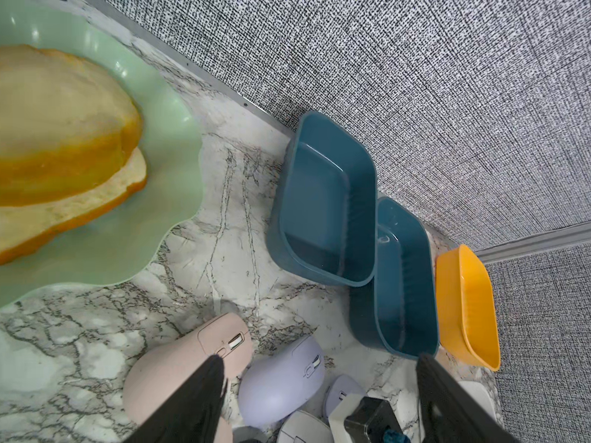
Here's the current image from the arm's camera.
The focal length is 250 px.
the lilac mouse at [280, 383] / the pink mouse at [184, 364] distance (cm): 9.9
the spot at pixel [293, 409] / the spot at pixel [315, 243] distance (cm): 19.6
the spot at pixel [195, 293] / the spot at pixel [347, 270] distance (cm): 21.3
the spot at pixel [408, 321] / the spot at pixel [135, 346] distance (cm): 39.8
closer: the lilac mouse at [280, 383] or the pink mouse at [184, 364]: pink mouse
